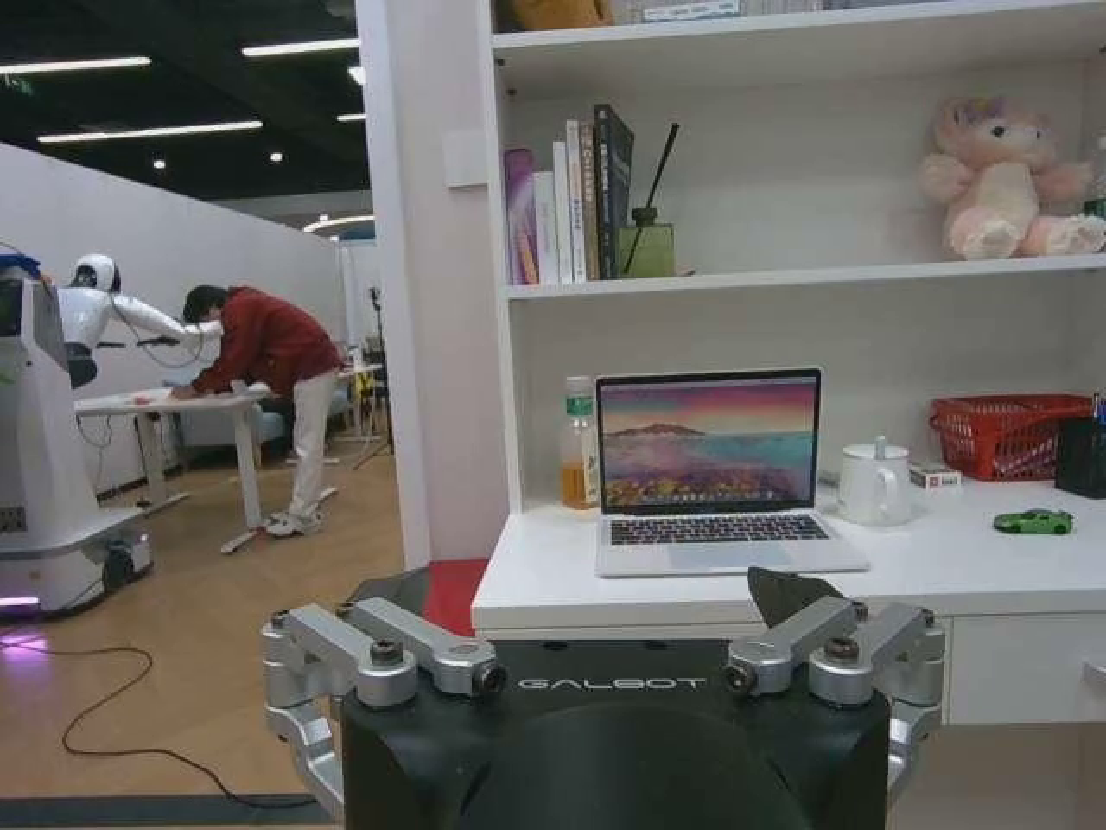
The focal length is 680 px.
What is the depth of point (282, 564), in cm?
308.3
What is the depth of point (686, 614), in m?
0.708
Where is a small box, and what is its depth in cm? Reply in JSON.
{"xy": [927, 474], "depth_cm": 106.6}
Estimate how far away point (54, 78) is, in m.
6.440
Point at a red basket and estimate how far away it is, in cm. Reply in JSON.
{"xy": [996, 436], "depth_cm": 105.2}
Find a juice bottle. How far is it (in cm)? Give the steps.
Location: (578, 436)
Opposite edges: (580, 377), (580, 509)
Apparent size = 509 - 377 = 132 px
Actual size ~ 20.2 cm
Depth = focal length * actual size / apparent size = 680 * 20.2 / 132 = 104.1 cm
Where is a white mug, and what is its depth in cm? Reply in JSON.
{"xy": [873, 497], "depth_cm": 89.2}
